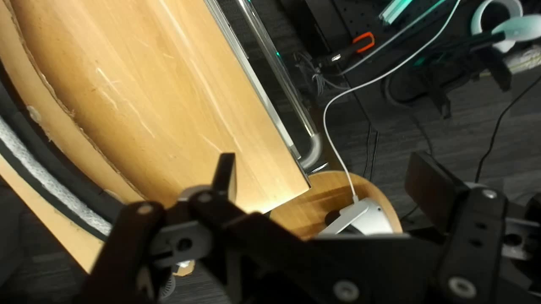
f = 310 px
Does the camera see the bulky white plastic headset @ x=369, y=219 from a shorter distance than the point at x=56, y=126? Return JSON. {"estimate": false}
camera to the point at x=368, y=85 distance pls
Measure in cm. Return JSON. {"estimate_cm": 66.4}
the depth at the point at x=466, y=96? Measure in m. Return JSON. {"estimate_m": 1.447}
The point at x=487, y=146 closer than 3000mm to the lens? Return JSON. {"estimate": true}
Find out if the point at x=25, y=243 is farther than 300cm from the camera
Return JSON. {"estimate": false}
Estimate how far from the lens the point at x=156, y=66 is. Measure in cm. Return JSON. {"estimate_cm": 49.5}
